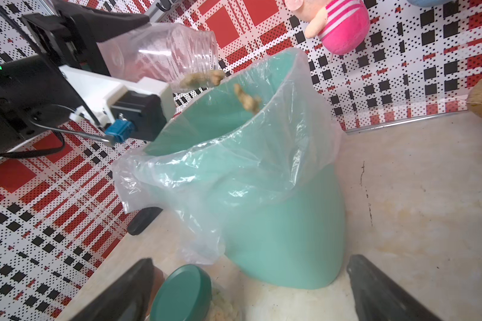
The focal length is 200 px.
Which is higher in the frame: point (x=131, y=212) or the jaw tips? Point (x=131, y=212)
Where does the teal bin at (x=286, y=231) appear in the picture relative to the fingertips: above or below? Above
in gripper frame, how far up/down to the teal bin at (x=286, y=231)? Down: 6.8 centimeters
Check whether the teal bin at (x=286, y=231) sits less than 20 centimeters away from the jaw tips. Yes
